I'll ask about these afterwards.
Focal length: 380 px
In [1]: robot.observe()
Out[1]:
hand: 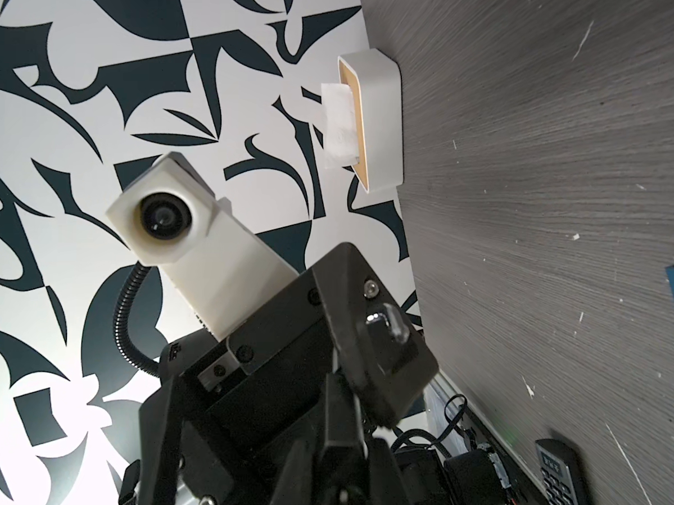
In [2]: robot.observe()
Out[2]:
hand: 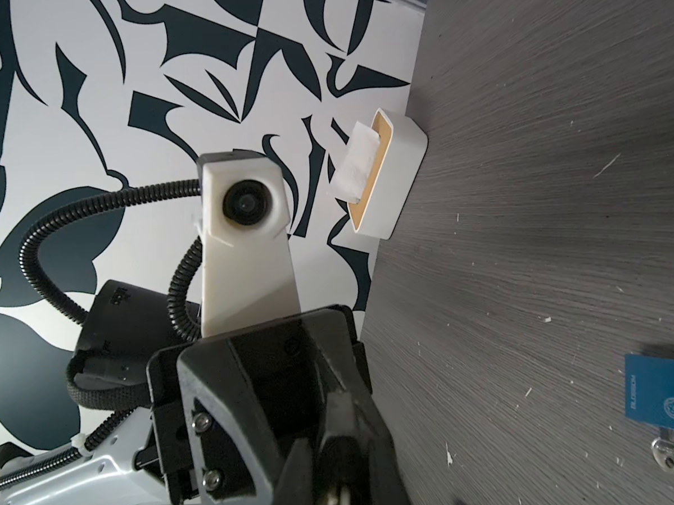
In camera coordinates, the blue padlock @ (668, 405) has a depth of 201 mm.
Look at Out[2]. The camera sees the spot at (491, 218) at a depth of 391 mm.
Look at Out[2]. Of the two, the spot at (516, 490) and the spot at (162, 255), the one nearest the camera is the spot at (516, 490).
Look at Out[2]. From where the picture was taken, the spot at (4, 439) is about 630 mm away.
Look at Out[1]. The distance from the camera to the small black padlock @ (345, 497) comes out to 74 mm.
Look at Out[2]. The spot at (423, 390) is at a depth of 459 mm.
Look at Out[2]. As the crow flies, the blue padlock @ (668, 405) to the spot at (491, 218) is 220 mm.
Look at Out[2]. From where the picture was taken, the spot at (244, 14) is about 667 mm away.
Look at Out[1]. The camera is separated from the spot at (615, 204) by 223 mm.
